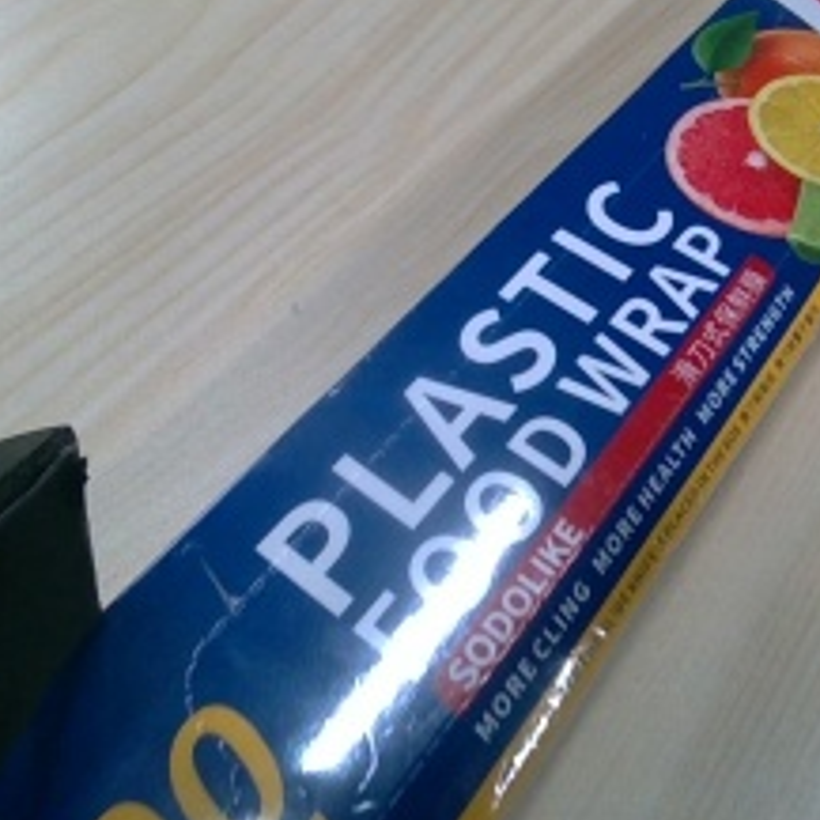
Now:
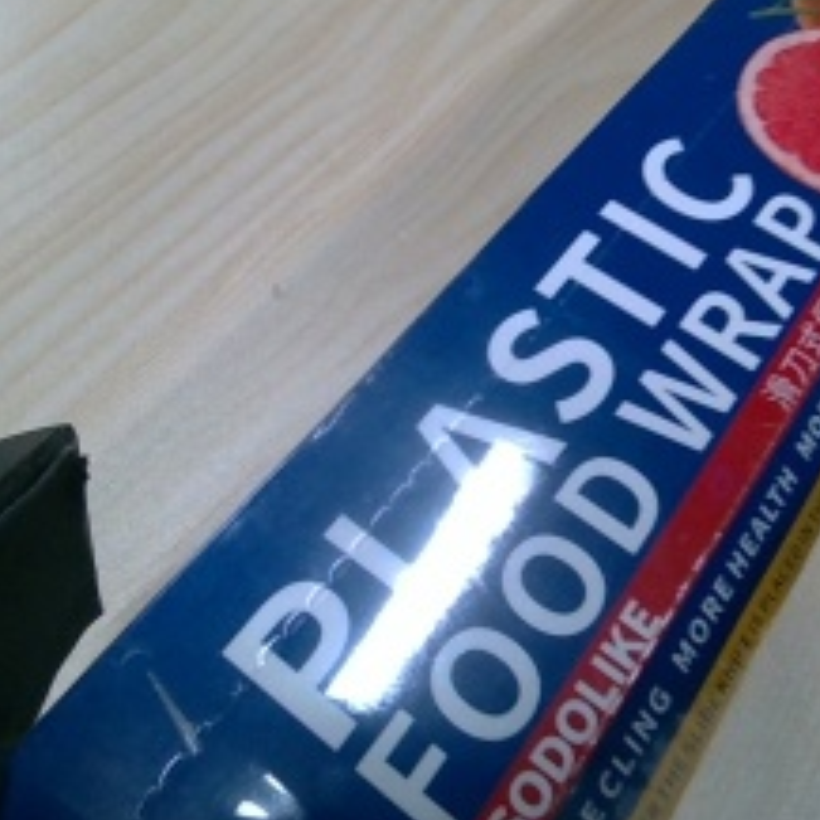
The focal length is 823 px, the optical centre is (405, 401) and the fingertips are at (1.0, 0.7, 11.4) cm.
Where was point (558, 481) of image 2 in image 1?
[510, 433]
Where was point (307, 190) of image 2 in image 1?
[323, 226]
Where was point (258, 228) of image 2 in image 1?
[280, 257]
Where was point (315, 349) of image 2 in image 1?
[327, 356]
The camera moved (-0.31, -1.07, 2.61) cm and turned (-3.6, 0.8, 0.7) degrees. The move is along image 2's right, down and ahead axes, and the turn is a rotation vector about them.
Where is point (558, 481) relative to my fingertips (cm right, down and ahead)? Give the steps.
Match in image 1: (510, 433)
Lens distortion: small
With the camera's turn undone = (510, 433) rotated by (3.6, -0.8, -0.7) degrees = (498, 380)
Shift in y = 380 − 481 = -101 px
Pixels from centre = 380 − 401 = -21 px
Depth = (focal length × move down − pixels from centre × move ahead) / shift = (823 × (-1.07) − (-21) × 2.61) / (-101) = (-880.61 − (-54.81)) / (-101) = -825.8 / (-101) = 8.2 cm
Right of the camera = (x − centre x) × depth / focal length = (558 − 405) × 8.2 / 823 = 1.5 cm
Down from the camera = (y − centre y) × depth / focal length = (481 − 401) × 8.2 / 823 = 0.8 cm
From the fingertips = (right, down, depth) − fingertips = (1.5, 0.8, 8.2) − (1.0, 0.7, 11.4) = (0.5, 0.1, -3.2) cm
Between the fingers? maybe
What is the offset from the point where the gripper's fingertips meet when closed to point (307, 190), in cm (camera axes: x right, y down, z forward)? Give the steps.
Match in image 1: (323, 226)
Lens distortion: small
With the camera's turn undone = (323, 226) rotated by (3.6, -0.8, -0.7) degrees = (308, 172)
Shift in y = 172 − 190 = -18 px
Pixels from centre = 172 − 401 = -229 px
Depth = (focal length × move down − pixels from centre × move ahead) / shift = (823 × (-1.07) − (-229) × 2.61) / (-18) = (-880.61 − (-597.69)) / (-18) = -282.92 / (-18) = 15.7 cm
Right of the camera = (x − centre x) × depth / focal length = (307 − 405) × 15.7 / 823 = -1.9 cm
Down from the camera = (y − centre y) × depth / focal length = (190 − 401) × 15.7 / 823 = -4.0 cm
From the fingertips = (right, down, depth) − fingertips = (-1.9, -4.0, 15.7) − (1.0, 0.7, 11.4) = (-2.9, -4.7, 4.3) cm
Between the fingers? no
